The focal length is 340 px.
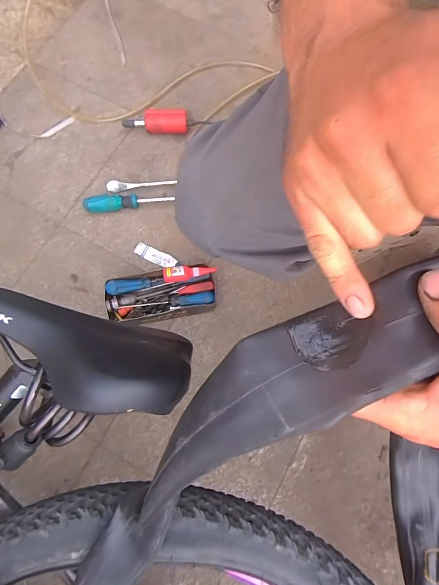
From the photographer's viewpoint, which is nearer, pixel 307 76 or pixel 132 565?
pixel 307 76

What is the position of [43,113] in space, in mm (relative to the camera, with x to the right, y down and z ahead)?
(-381, -389, 736)

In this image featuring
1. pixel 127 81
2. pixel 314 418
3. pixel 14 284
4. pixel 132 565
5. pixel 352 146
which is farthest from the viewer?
pixel 127 81

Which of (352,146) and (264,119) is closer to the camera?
(352,146)

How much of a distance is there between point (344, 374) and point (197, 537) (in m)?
0.266

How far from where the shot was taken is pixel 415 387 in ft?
0.561

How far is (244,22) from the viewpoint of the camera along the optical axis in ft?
2.651

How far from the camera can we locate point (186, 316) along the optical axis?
64.2 centimetres

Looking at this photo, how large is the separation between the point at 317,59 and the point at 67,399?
31.1 centimetres

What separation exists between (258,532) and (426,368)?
265 mm

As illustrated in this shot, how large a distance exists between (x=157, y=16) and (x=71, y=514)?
1003 mm

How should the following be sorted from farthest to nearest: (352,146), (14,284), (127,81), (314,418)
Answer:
(127,81) → (14,284) → (314,418) → (352,146)

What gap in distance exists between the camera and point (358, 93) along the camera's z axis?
0.133 m

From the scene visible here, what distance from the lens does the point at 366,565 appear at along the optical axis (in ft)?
1.783

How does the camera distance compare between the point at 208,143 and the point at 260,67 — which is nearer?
the point at 208,143

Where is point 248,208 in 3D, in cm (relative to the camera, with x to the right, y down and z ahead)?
(2.8, -8.1, 32.8)

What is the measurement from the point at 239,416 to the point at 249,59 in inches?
33.77

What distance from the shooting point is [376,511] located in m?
0.575

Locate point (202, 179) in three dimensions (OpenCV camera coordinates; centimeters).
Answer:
(-1.7, -11.2, 33.4)

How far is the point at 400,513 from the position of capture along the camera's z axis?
14.59 inches

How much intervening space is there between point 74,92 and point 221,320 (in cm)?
60.5

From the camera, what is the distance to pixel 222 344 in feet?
2.078

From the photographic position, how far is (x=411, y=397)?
16.9cm
